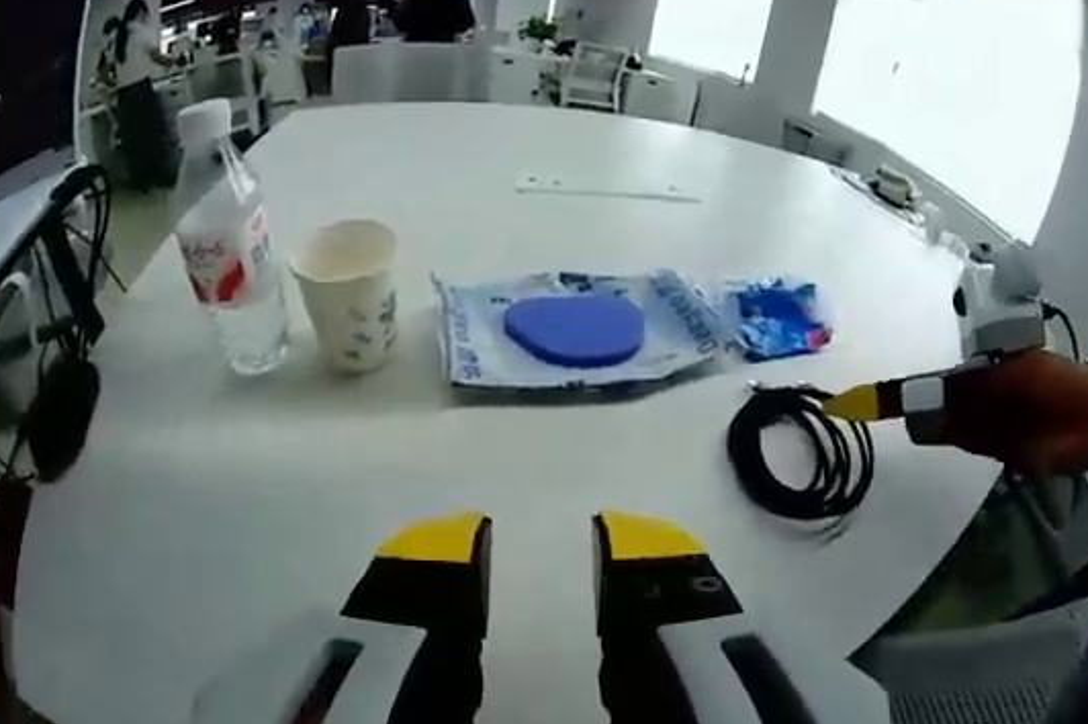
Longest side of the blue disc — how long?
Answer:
My estimate is 10.2 centimeters.
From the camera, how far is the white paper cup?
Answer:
Close to 24.9 centimeters.
